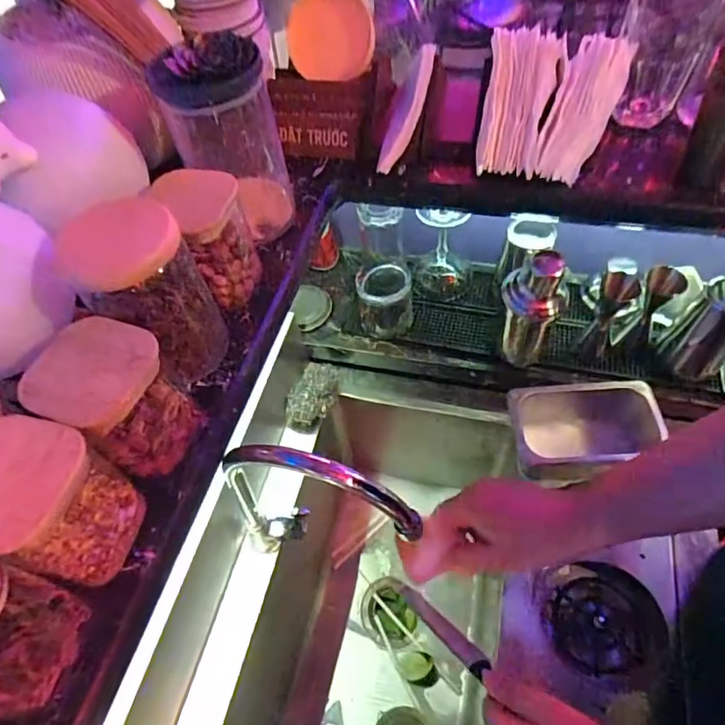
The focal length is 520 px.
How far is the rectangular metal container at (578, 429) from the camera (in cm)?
65.7
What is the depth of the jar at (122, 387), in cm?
39.3
